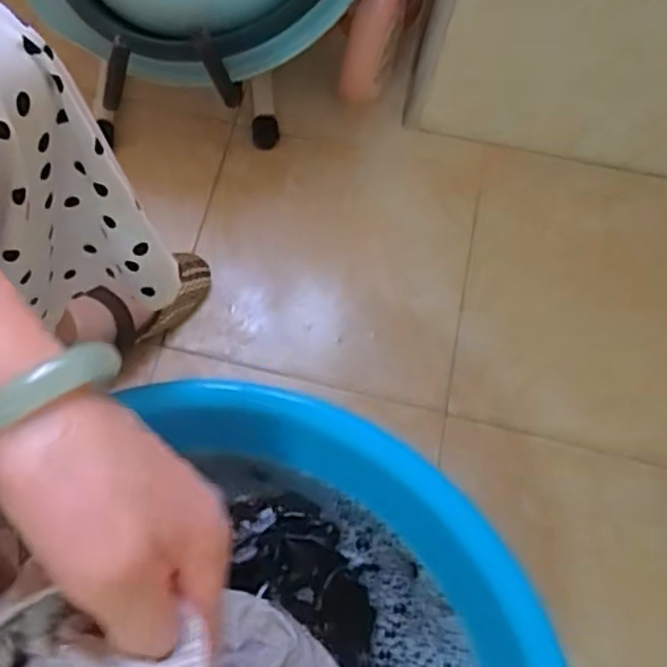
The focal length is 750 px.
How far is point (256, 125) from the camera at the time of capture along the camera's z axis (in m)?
0.874

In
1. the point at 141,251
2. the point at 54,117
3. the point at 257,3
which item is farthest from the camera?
the point at 257,3

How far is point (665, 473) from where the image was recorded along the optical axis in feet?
2.539

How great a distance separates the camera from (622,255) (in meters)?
0.847

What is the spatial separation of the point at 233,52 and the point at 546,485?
0.517 metres

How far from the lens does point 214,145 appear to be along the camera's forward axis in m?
0.876

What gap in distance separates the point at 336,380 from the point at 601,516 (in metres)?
0.276

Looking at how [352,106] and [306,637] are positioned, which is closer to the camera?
[306,637]

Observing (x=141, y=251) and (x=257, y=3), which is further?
(x=257, y=3)

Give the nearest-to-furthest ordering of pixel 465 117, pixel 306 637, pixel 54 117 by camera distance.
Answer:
pixel 54 117, pixel 306 637, pixel 465 117

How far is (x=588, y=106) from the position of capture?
2.728ft

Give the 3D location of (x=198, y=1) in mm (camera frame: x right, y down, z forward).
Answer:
(-131, -320, 691)

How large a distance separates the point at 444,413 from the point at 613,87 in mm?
377

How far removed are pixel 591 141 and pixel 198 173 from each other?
0.448 metres

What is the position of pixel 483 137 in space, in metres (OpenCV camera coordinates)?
(0.173, -0.235, 0.909)

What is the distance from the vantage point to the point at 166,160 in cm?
87.1

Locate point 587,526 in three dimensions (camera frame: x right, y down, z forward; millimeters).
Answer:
(230, 177, 750)

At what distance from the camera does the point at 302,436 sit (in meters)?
0.599

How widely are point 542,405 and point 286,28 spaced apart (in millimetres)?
450

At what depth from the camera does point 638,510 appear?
0.759 metres

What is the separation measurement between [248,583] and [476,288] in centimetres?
40.7

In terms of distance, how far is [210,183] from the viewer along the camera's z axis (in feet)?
2.867

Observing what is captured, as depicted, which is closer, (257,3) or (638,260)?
(257,3)
